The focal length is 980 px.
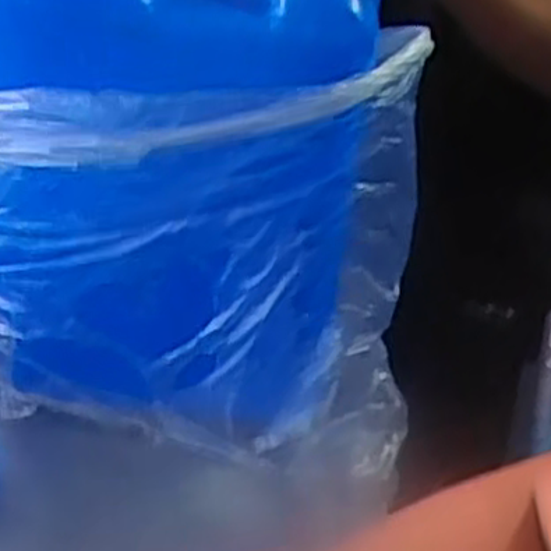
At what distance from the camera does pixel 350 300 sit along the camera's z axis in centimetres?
81.7

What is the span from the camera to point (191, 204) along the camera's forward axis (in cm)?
75.3

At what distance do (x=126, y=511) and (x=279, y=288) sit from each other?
0.214 meters

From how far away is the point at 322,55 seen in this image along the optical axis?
73.5cm

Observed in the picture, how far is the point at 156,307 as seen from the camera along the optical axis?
79.9 centimetres

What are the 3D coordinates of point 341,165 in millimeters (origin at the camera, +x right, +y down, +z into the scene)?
(49, -83, 750)

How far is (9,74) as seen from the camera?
78.9cm

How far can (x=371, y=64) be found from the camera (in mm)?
766

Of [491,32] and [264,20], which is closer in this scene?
[264,20]

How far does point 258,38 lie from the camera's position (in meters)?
0.711

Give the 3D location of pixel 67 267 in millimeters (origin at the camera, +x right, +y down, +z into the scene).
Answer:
(-169, -7, 787)

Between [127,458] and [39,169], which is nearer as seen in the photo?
[39,169]

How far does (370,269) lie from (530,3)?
1.194 feet

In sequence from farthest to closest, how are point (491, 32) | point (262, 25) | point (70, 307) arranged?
point (491, 32)
point (70, 307)
point (262, 25)

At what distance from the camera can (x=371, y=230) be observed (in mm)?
795

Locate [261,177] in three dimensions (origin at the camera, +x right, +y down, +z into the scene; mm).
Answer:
(-11, -73, 740)

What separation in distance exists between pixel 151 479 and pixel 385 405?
21.8 centimetres

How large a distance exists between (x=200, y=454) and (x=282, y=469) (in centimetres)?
7.3

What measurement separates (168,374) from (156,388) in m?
0.018

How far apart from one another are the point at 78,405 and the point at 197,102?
0.303 metres

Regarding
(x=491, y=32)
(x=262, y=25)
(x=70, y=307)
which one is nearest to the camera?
(x=262, y=25)

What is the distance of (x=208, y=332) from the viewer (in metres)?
0.807
